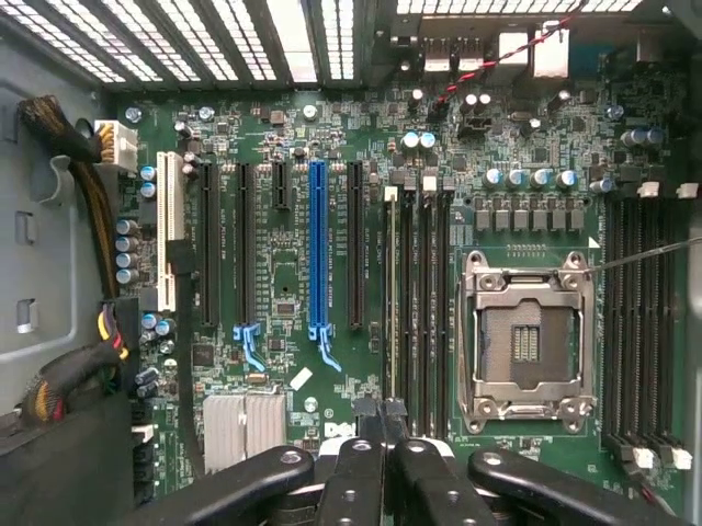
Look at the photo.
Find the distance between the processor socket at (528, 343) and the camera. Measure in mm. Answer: 242
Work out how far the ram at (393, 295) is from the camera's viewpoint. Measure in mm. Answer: 241
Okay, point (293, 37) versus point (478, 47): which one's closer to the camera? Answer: point (293, 37)
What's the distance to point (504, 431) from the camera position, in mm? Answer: 245
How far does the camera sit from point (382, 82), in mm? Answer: 242
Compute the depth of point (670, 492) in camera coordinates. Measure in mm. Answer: 244
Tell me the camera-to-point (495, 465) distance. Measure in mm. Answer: 93
